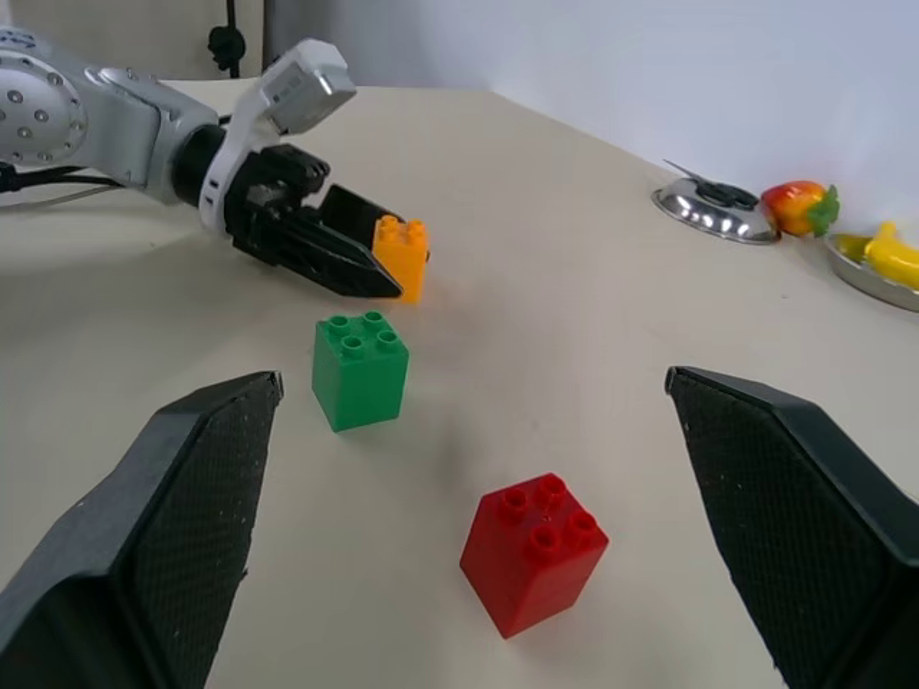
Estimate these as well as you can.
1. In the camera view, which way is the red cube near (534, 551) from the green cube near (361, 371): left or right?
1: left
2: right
2
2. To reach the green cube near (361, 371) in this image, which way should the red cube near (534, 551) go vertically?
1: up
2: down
1
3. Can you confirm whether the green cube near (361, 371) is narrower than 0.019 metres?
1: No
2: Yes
1
